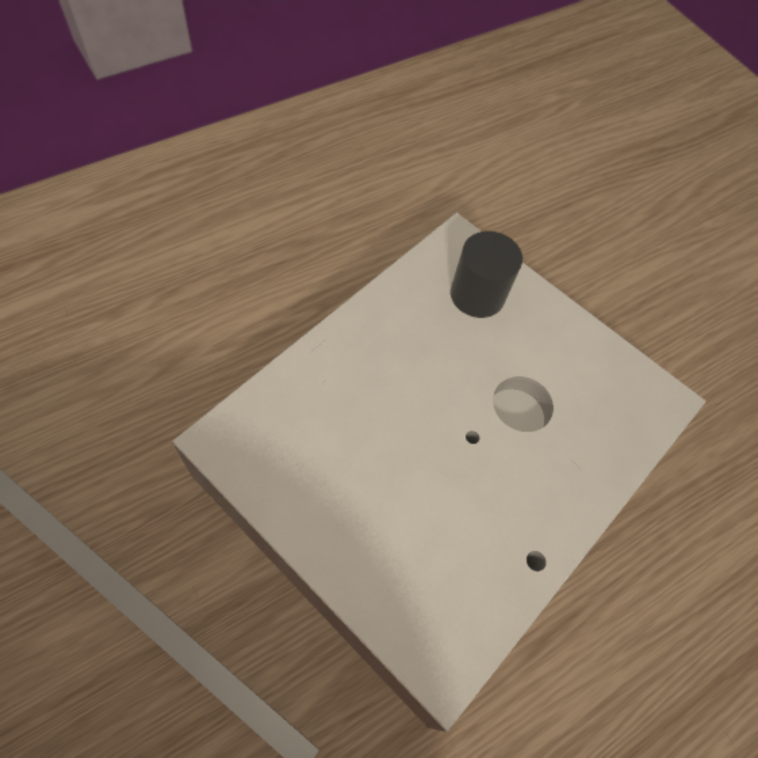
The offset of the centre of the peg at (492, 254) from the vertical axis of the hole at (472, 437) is 7 centimetres.
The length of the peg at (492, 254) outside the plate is 3 centimetres.
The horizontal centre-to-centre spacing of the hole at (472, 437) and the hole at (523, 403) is 3 centimetres.
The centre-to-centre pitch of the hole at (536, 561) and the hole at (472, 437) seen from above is 5 centimetres.
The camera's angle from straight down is 28 deg.
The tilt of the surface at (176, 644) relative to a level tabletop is 0 deg.
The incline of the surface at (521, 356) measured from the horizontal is 0 deg.
